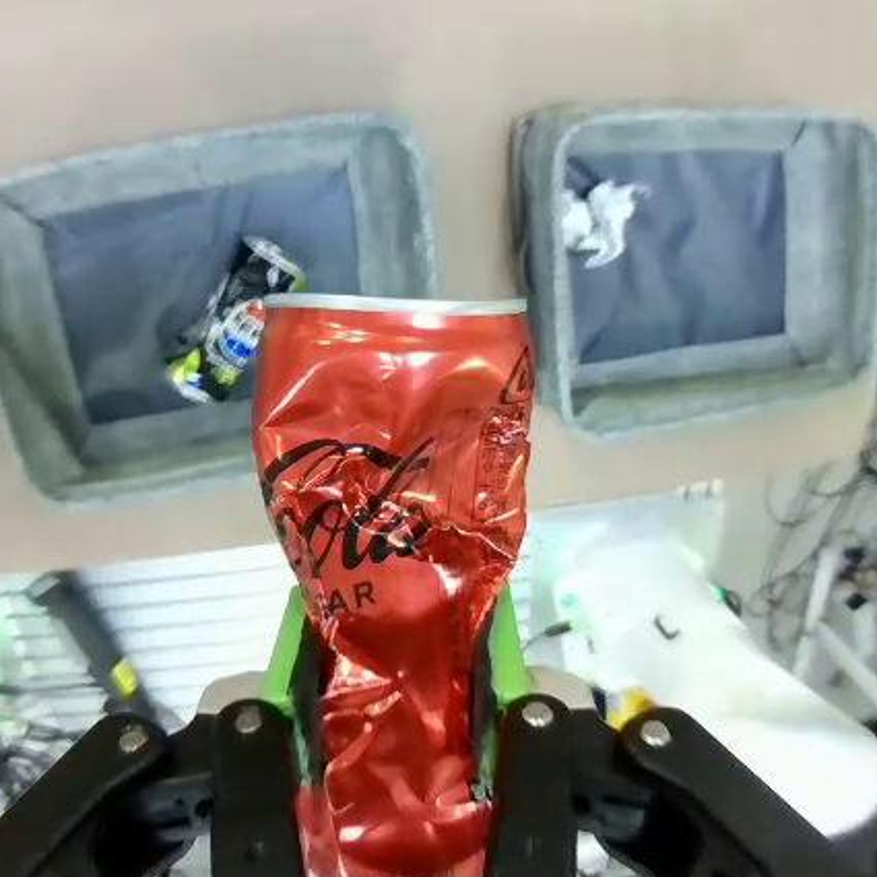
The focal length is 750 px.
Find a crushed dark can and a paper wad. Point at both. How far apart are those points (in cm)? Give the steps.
Crushed dark can: at (228, 320), depth ≈ 47.9 cm
Paper wad: at (589, 217), depth ≈ 48.2 cm
Gap in the image plane ≈ 25.4 cm
Depth gap = 48.2 - 47.9 = 0.3 cm
Distance = sqrt(gap in the image plane^2 + depth gap^2) = sqrt(25.4^2 + 0.3^2) = 25.4 cm
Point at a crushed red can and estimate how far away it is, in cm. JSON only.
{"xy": [388, 547], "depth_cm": 12.7}
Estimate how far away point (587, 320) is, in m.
0.543
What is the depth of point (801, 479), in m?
1.752
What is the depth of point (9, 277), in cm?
46.5
